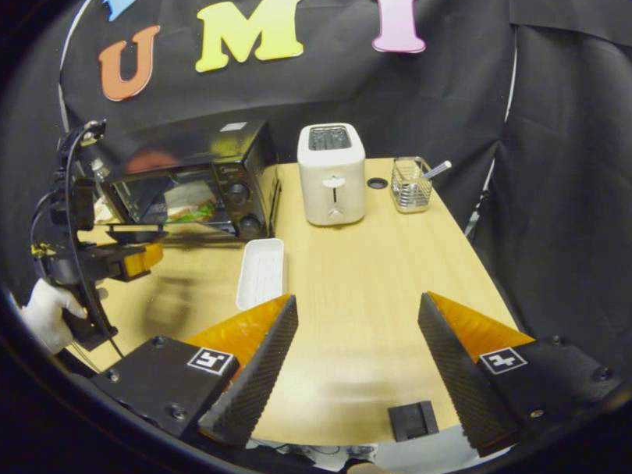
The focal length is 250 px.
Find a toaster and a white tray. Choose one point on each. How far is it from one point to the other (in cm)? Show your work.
Toaster: at (331, 172), depth ≈ 43.7 cm
White tray: at (262, 272), depth ≈ 39.2 cm
Gap in the image plane ≈ 22.6 cm
Depth gap = 43.7 - 39.2 = 4.5 cm
Total distance = √(gap in the image plane² + depth gap²) = √(22.6² + 4.5²) = 23.0 cm
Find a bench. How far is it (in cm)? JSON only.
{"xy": [354, 306], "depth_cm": 35.3}
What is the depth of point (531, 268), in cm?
68.5
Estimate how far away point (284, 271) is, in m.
0.38
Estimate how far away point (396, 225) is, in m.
0.50
